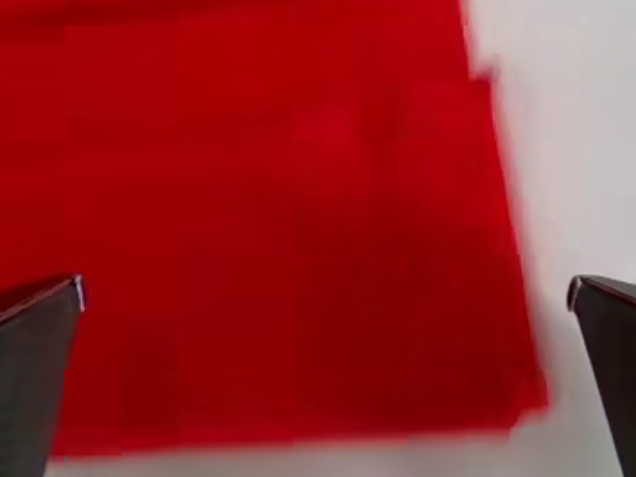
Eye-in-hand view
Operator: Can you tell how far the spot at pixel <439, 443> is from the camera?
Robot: The camera is 10.8 centimeters from the spot at pixel <439, 443>.
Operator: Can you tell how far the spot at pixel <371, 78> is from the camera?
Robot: The camera is 12.8 centimeters from the spot at pixel <371, 78>.
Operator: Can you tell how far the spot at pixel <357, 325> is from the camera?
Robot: The camera is 11.3 centimeters from the spot at pixel <357, 325>.
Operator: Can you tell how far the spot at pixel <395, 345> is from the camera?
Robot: The camera is 11.2 centimeters from the spot at pixel <395, 345>.
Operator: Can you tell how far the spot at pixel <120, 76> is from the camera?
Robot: The camera is 13.7 centimeters from the spot at pixel <120, 76>.
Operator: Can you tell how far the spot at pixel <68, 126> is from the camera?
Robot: The camera is 13.4 centimeters from the spot at pixel <68, 126>.
